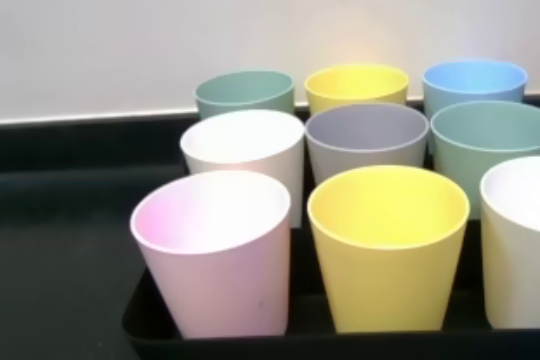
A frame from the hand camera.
### Suppose a toss meant for the yellow cup located at 386,209 hit the pale pink cup located at 209,221 instead. Did it go wide to the right or left of the target, as seen by the camera?
[1] right
[2] left
[2]

### In a mirror-image copy of this picture, where would the yellow cup located at 386,209 be relative to the pale pink cup located at 209,221: right or left?
[1] right
[2] left
[2]

